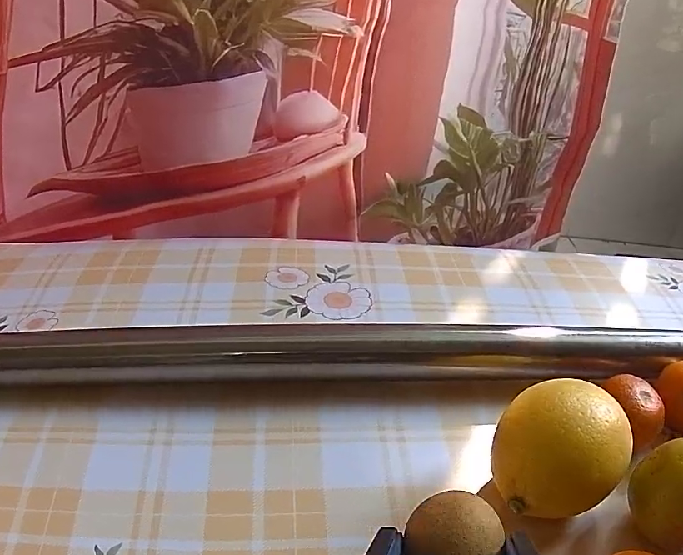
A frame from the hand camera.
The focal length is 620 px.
Tell me if the surface at [306, 427] is nearer to the camera than 0.1 m. -> no
Q: distance between the large citrus at [561, 448] and the small round fruit at [455, 544]? (in m) Use a full sentence. -> The Euclidean distance from the large citrus at [561, 448] to the small round fruit at [455, 544] measures 0.097 m.
Are the camera and the smaller citrus at [681, 494] separated by more than 0.38 m? -> no
The long pole at [295, 357] and the smaller citrus at [681, 494]: distance? (in m) Use a full sentence. -> From the long pole at [295, 357] to the smaller citrus at [681, 494] it is 0.177 m.
Quick check: how far is the surface at [306, 427] from the table at [45, 466]? (in m) Use a full sentence. -> Between the surface at [306, 427] and the table at [45, 466], the distance is 0.122 m.
What's the camera depth reading for the small round fruit at [455, 544]? (in m) Use a full sentence. -> The camera is separated from the small round fruit at [455, 544] by 0.129 m.
Does the gap between the lens and the long pole at [295, 357] exceed 0.53 m? -> no
